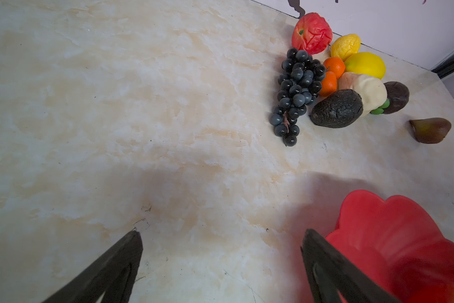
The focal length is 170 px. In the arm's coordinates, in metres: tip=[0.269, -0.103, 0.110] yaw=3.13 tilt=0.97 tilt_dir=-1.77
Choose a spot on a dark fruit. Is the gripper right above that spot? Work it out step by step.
Dark fruit: pixel (280, 129)
Spot straight below the gripper: (194, 240)
Error right in the picture ≈ 0.119 m
Error up in the picture ≈ 0.138 m
Picture right, in the arm's axes = (cos(yaw), sin(yaw)) = (cos(3.13), sin(3.13)) = (-1.000, 0.012)
Picture up, in the arm's axes = (-sin(yaw), cos(yaw)) = (-0.012, -1.000)
Move = error right × picture right + error up × picture up = 0.119 × (-1.000, 0.012) + 0.138 × (-0.012, -1.000) = (-0.121, -0.137) m
Goal = tip + move = (0.269, -0.103) + (-0.121, -0.137) = (0.148, -0.240) m
Distance to move = √((-0.121)² + (-0.137)²) = 0.183 m
Lined up (within 0.02 m)? 0.183 ≥ 0.02, so no
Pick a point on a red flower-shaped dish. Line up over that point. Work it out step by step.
Red flower-shaped dish: pixel (387, 235)
Spot straight below the gripper: (194, 240)
Error right in the picture ≈ 0.260 m
Error up in the picture ≈ 0.004 m
Picture right, in the arm's axes = (cos(yaw), sin(yaw)) = (cos(3.13), sin(3.13)) = (-1.000, 0.012)
Picture up, in the arm's axes = (-sin(yaw), cos(yaw)) = (-0.012, -1.000)
Move = error right × picture right + error up × picture up = 0.260 × (-1.000, 0.012) + 0.004 × (-0.012, -1.000) = (-0.260, -0.001) m
Goal = tip + move = (0.269, -0.103) + (-0.260, -0.001) = (0.009, -0.104) m
Distance to move = √((-0.260)² + (-0.001)²) = 0.260 m
Already lined up (within 0.02 m)? 0.260 ≥ 0.02, so no
